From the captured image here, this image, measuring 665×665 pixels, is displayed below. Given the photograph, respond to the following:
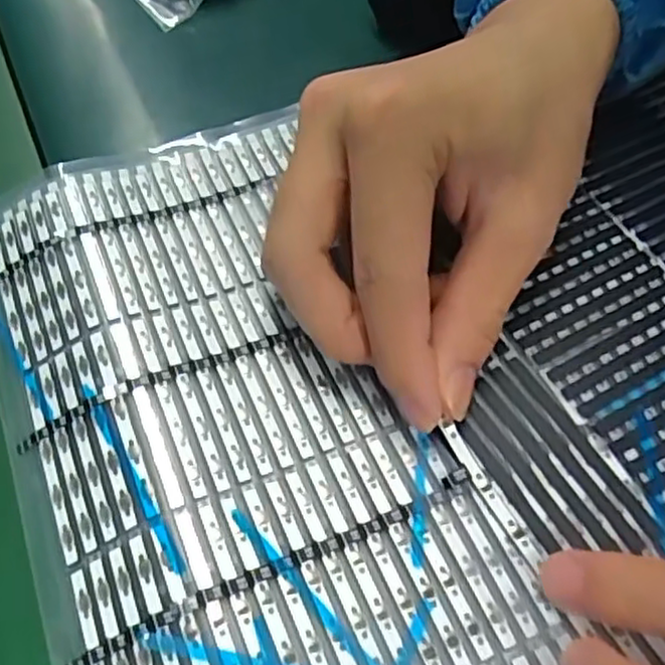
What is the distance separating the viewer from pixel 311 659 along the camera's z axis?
18.3 centimetres

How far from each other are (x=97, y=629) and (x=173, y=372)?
0.071m

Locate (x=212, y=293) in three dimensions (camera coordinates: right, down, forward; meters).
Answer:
(-0.040, -0.014, 0.235)

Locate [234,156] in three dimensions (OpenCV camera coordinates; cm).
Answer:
(-3.8, -6.8, 26.6)

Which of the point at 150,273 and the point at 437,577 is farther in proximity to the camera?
the point at 150,273

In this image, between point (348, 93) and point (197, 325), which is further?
point (197, 325)

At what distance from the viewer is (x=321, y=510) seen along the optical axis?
203mm

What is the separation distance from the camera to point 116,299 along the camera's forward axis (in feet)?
0.741

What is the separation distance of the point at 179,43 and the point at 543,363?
0.210 meters

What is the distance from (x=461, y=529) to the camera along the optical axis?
0.670 ft

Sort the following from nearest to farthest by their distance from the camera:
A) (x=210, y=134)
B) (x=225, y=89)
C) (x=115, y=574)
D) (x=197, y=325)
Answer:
1. (x=115, y=574)
2. (x=197, y=325)
3. (x=210, y=134)
4. (x=225, y=89)

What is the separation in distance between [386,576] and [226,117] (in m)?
0.208

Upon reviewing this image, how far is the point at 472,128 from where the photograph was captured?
7.69 inches

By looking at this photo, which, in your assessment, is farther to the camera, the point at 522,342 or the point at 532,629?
the point at 522,342

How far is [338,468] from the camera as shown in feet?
0.689

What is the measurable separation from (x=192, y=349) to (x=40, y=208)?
0.081 metres

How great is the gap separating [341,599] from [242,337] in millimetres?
81

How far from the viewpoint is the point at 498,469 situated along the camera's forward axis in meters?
0.213

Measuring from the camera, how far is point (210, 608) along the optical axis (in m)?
0.184

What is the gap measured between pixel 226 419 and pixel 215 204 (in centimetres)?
8.4

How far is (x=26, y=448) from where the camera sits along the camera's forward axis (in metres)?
0.212

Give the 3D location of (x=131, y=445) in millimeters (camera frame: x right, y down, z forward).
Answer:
(-58, 31, 202)

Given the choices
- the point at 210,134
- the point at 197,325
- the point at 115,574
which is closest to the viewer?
the point at 115,574
